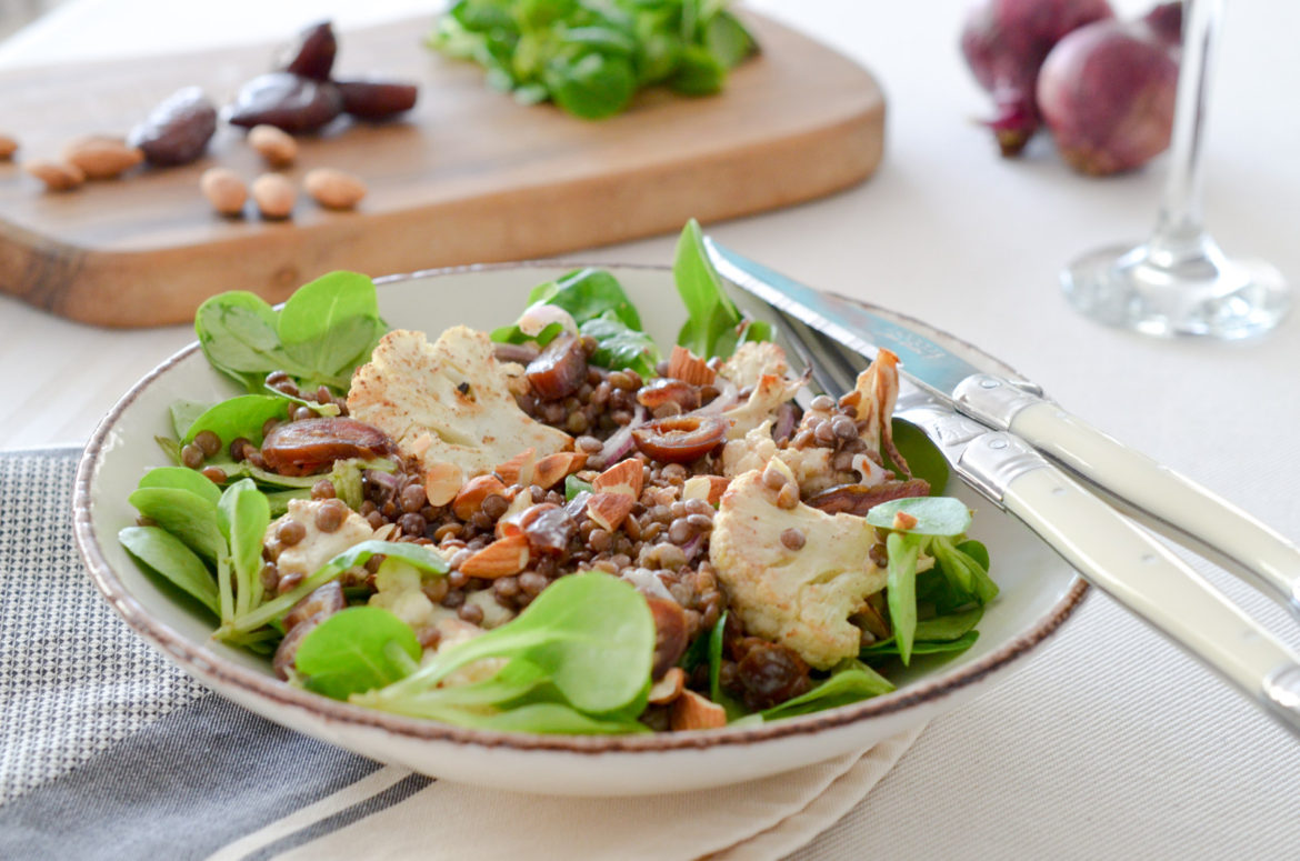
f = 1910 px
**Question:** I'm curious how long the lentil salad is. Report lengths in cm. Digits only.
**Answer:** 19.4

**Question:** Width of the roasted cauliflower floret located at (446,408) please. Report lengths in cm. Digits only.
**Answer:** 5.2

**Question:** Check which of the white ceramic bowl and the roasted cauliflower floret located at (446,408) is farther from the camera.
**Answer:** roasted cauliflower floret

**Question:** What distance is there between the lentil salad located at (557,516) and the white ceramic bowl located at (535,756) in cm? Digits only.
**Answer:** 8.0

